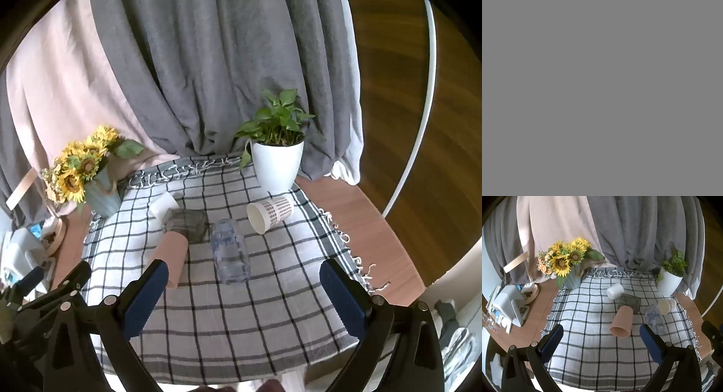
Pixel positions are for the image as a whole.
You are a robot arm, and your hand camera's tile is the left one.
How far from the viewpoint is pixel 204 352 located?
248 mm

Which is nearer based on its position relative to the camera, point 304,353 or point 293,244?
point 304,353

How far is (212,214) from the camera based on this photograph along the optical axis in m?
0.48

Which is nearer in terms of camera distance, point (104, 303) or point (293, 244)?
point (104, 303)

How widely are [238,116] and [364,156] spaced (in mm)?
403

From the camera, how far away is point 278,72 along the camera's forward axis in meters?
0.38

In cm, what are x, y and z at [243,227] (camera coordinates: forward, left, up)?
(44.3, -0.1, -4.8)

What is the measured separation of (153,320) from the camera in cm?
28.8

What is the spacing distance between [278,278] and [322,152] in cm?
37.4

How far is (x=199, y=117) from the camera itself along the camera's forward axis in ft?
1.66

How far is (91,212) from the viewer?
0.53 meters

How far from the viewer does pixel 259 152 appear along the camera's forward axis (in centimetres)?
43.2

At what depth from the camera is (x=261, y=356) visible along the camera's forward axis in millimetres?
239

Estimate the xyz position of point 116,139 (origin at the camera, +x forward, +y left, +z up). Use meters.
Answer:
(0.444, 0.389, 0.208)

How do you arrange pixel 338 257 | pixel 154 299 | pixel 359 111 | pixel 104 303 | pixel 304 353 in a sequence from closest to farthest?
pixel 104 303
pixel 154 299
pixel 304 353
pixel 338 257
pixel 359 111

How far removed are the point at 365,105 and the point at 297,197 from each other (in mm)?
344

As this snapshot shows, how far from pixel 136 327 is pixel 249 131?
1.363 ft
